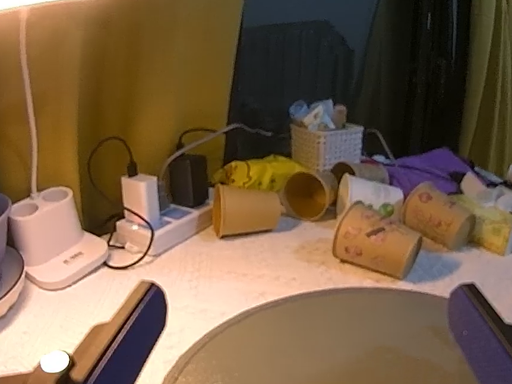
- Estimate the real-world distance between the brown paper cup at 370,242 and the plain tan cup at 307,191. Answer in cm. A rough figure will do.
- Around 18 cm.
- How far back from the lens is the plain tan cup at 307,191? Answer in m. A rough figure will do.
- Estimated at 0.53 m.
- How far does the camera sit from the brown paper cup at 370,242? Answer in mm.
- Around 368 mm.
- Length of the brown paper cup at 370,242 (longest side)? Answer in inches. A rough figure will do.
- I'd guess 4 in.
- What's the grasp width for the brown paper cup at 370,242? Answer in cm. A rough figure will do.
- It's about 6 cm across.
